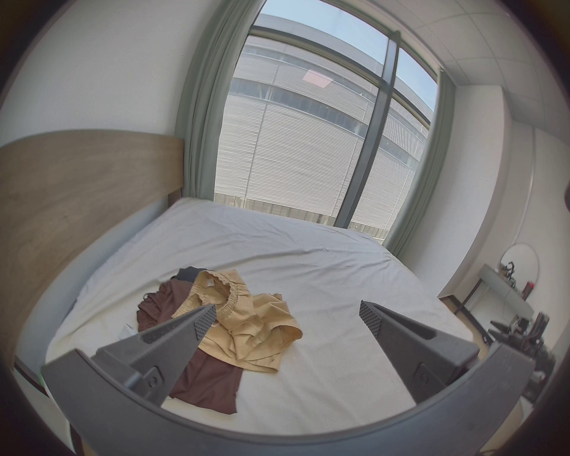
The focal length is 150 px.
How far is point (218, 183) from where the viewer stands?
4.240ft

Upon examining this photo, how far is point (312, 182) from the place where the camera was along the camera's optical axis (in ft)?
4.868

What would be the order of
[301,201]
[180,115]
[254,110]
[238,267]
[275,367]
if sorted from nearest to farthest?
[275,367], [238,267], [180,115], [254,110], [301,201]

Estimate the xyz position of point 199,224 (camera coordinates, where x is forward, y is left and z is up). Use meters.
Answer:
(0.846, 0.505, 0.019)

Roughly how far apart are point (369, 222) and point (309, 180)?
35.56 inches

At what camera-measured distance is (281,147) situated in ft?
4.208

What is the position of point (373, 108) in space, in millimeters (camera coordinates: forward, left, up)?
(1238, -943, 1278)

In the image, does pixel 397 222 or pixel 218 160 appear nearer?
pixel 218 160

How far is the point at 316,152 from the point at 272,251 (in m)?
1.073

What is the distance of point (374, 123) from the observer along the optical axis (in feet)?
4.074

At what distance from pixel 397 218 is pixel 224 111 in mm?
2173

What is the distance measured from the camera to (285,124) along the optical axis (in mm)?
1199

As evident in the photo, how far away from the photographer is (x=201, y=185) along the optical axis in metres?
1.147

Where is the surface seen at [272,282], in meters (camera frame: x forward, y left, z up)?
(0.619, 0.052, -0.227)

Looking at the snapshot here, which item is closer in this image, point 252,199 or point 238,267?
point 238,267

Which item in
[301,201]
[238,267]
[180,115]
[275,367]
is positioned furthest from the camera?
[301,201]

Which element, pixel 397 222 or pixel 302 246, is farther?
pixel 397 222

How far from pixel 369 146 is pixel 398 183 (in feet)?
2.090

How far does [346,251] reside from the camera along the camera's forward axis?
1088mm

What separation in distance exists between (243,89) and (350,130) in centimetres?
107.1

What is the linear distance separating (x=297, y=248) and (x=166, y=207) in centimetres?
102.9

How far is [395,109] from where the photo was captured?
1.200 metres

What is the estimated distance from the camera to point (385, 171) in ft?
4.806
